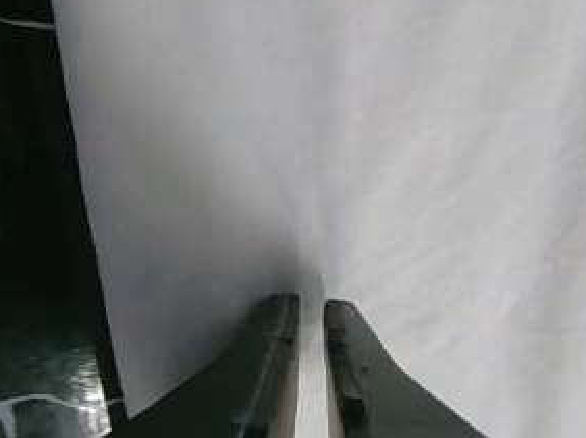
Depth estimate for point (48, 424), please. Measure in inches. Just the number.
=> 5.4
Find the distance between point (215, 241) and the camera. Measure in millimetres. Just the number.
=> 138
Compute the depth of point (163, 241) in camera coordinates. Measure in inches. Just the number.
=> 5.2
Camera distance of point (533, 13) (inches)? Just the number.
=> 6.0
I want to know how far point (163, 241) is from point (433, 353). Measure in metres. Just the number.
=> 0.077
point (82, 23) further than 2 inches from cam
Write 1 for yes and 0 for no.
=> 1
